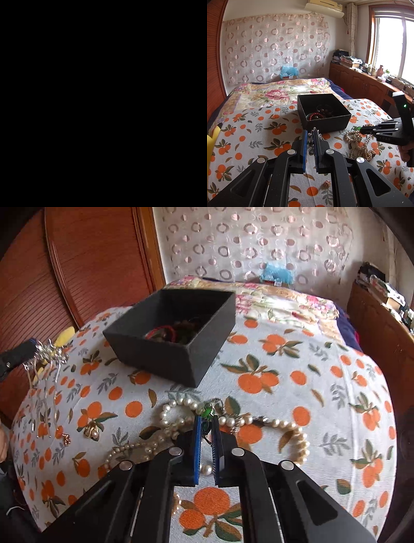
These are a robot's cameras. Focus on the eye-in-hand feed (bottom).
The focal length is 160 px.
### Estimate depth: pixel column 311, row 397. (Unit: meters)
0.142m

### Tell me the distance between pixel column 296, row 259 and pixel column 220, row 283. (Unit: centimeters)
105.9cm

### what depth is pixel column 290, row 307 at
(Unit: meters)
0.842m

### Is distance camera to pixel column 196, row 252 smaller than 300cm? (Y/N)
Y

